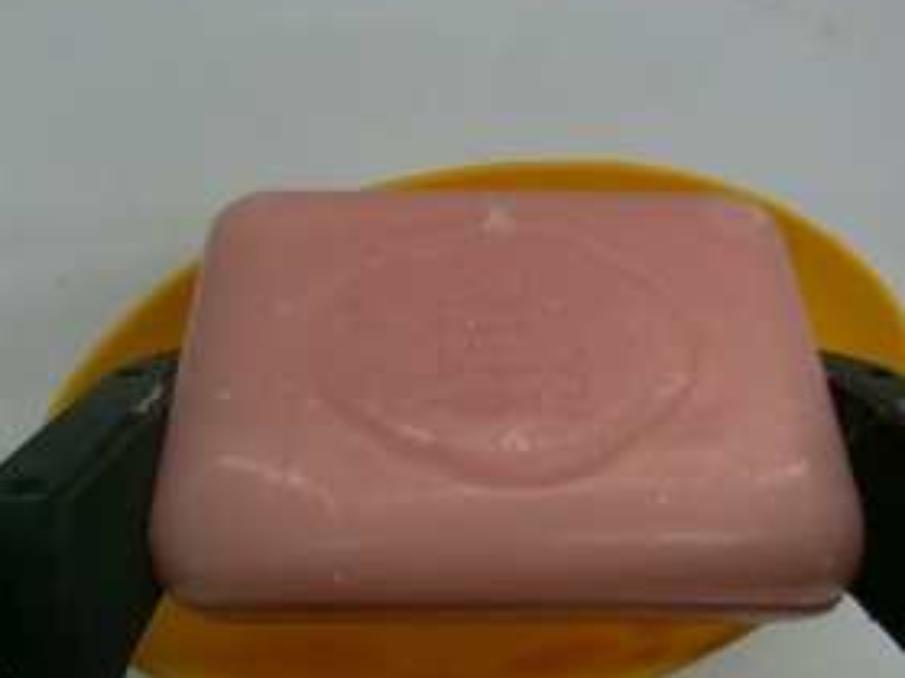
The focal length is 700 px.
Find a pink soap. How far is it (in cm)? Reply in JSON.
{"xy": [504, 423], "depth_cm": 7.3}
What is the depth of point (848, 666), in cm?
14.0
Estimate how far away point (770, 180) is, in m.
0.183
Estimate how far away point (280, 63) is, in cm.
18.6
